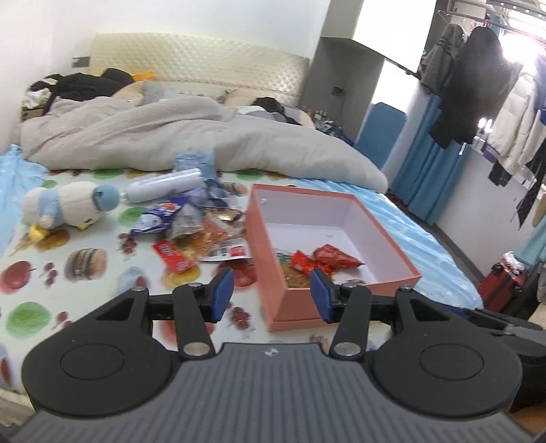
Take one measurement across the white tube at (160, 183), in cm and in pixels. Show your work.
True size ≈ 6.0 cm
Edge pixels: (159, 175), (164, 197)
Size in the image = √((164 − 159)² + (197 − 175)²) = 23 px
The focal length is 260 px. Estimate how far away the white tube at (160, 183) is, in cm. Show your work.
Distance from the camera = focal length × true size / size in the image = 260 × 6.0 / 23 = 67.8 cm
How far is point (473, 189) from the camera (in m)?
1.79
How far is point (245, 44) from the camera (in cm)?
170.3
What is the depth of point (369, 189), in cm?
107.5
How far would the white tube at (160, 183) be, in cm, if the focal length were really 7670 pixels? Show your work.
Distance from the camera = focal length × true size / size in the image = 7670 × 6.0 / 23 = 2000.9 cm
